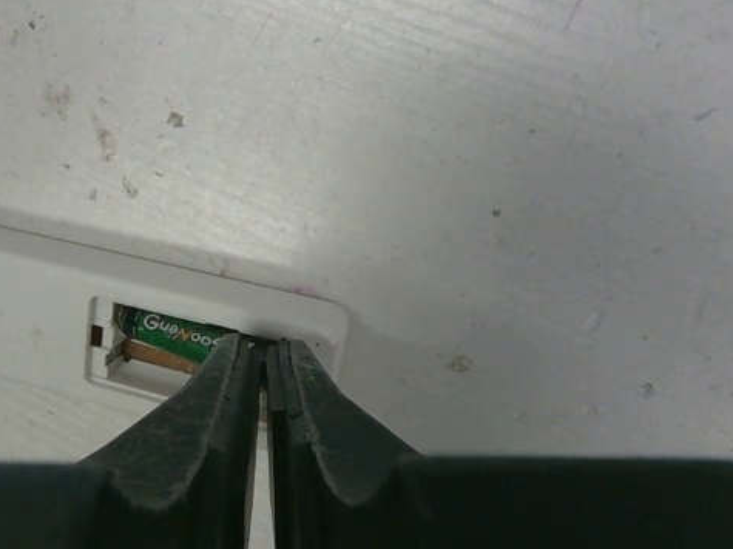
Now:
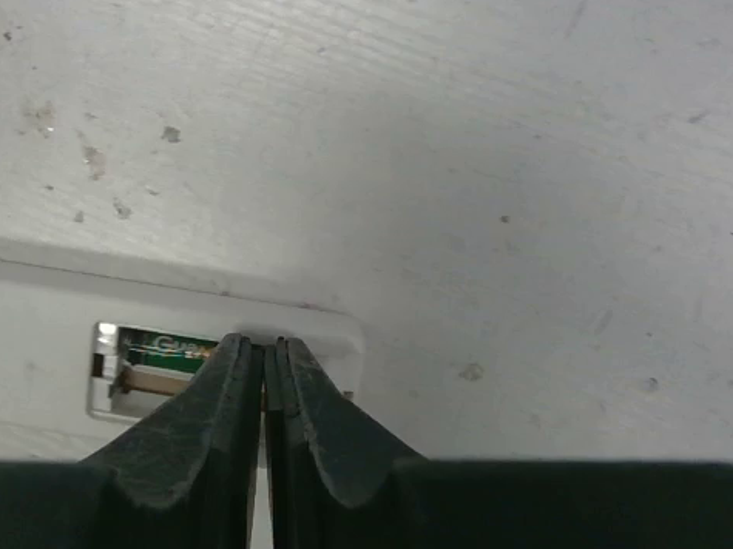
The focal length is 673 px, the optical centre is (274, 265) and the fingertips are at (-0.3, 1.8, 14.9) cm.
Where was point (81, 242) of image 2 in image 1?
[94, 218]
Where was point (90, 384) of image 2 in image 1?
[88, 353]
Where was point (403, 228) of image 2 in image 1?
[394, 217]
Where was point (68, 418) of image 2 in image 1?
[70, 382]
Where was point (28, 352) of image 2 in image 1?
[36, 319]
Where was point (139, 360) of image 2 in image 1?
[132, 334]
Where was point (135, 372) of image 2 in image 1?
[133, 343]
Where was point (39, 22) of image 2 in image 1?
[59, 12]
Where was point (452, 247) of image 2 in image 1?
[443, 239]
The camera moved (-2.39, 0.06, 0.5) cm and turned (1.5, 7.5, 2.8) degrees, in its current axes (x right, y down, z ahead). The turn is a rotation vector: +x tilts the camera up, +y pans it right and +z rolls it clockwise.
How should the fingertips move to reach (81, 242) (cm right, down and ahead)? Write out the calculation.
Match in image 1: (94, 218)
Lens distortion: small
With the camera's turn undone = (94, 218) rotated by (-1.5, -7.5, -2.8) degrees = (-6, 245)
Disparity in x = -6 - 81 = -87 px
Pixels from centre = -6 - 274 = -280 px
Depth = (focal length × move right - pixels from centre × move ahead) / disparity = (673 × (-2.39) - (-280) × 0.5) / (-87) = (-1608.47 - (-140)) / (-87) = -1468.47 / (-87) = 16.9 cm
Right of the camera = (x - centre x) × depth / focal length = (81 - 274) × 16.9 / 673 = -4.8 cm
Down from the camera = (y - centre y) × depth / focal length = (242 - 265) × 16.9 / 673 = -0.6 cm
Offset = (right, down, depth) - fingertips = (-4.8, -0.6, 16.9) - (-0.3, 1.8, 14.9) = (-4.5, -2.4, 2.0) cm
Would the fingertips close on that exact spot? no
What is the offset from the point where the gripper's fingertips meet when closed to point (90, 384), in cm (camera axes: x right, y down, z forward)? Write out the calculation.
Match in image 1: (88, 353)
Lens distortion: small
With the camera's turn undone = (88, 353) rotated by (-1.5, -7.5, -2.8) degrees = (-7, 387)
Disparity in x = -7 - 90 = -97 px
Pixels from centre = -7 - 274 = -281 px
Depth = (focal length × move right - pixels from centre × move ahead) / disparity = (673 × (-2.39) - (-281) × 0.5) / (-97) = (-1608.47 - (-140.5)) / (-97) = -1467.97 / (-97) = 15.1 cm
Right of the camera = (x - centre x) × depth / focal length = (90 - 274) × 15.1 / 673 = -4.1 cm
Down from the camera = (y - centre y) × depth / focal length = (384 - 265) × 15.1 / 673 = 2.7 cm
Offset = (right, down, depth) - fingertips = (-4.1, 2.7, 15.1) - (-0.3, 1.8, 14.9) = (-3.8, 0.9, 0.2) cm
Would the fingertips close on that exact spot? maybe
